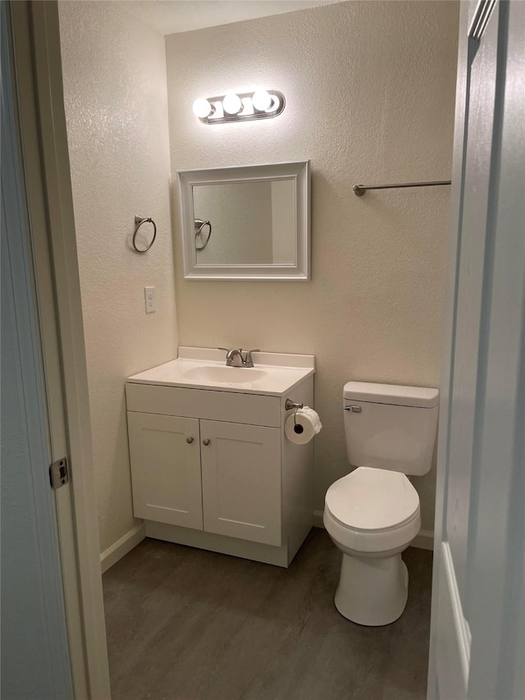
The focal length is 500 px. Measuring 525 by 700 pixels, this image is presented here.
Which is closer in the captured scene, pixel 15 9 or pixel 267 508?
pixel 15 9

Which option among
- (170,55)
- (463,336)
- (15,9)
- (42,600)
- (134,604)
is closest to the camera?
(463,336)

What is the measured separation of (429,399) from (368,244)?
77 centimetres

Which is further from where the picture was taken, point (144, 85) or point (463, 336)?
point (144, 85)

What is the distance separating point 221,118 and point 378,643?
241cm

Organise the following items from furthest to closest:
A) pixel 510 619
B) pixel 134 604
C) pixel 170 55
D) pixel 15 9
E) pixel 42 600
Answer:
pixel 170 55 > pixel 134 604 > pixel 42 600 > pixel 15 9 > pixel 510 619

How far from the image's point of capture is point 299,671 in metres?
1.75

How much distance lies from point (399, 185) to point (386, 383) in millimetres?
920

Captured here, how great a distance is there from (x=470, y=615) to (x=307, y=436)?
162 cm

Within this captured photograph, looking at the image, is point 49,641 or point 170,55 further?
point 170,55

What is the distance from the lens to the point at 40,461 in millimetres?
995

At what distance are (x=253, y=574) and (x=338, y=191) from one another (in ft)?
5.96

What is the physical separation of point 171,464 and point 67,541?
4.39 feet

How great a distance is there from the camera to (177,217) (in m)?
2.69

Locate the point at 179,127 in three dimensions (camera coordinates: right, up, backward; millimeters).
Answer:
(-432, 1154, -2613)

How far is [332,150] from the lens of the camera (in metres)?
2.37

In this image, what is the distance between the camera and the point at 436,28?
212 cm

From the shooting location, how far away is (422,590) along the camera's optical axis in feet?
7.13

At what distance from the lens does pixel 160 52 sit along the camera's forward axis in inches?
99.6

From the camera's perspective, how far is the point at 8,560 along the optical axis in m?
1.04

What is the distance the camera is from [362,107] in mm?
2291

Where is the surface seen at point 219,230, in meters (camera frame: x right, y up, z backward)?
(-0.22, 0.62, -2.62)

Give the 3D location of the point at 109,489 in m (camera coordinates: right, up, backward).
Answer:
(-0.71, -0.65, -2.33)
